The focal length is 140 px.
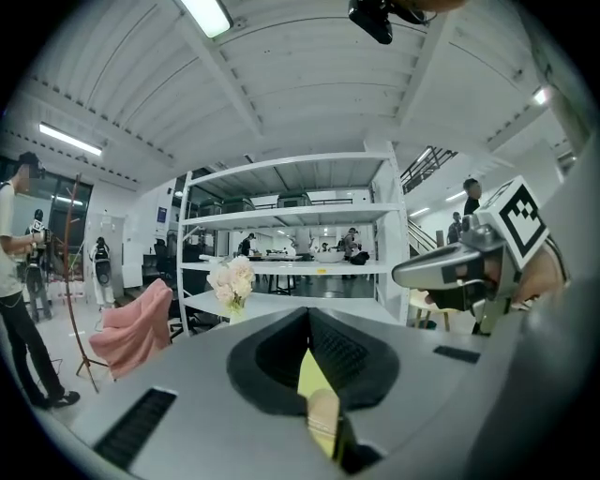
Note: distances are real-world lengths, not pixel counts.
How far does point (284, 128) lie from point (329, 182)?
1073 mm

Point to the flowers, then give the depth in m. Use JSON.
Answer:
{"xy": [231, 280], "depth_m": 0.299}

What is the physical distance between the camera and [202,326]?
1.49 metres

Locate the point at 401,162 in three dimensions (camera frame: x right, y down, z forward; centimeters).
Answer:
(379.9, -293.4, 436.4)

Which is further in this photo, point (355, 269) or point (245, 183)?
point (245, 183)

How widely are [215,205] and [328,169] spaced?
1131 mm

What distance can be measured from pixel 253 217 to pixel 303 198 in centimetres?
44.5

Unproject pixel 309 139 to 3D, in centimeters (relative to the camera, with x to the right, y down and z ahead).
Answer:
(10.4, -133.7, 165.7)

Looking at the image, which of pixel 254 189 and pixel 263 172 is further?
pixel 254 189

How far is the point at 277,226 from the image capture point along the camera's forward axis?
158.0 cm

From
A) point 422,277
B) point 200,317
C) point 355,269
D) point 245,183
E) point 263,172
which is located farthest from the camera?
point 200,317

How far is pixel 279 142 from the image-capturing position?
5.610ft

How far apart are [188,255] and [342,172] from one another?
10.920 feet

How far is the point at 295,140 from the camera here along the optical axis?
1.68 m

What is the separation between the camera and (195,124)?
53.45 inches

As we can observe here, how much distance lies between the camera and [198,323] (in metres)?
1.51

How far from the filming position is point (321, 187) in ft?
5.12

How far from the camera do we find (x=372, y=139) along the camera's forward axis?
1.46m
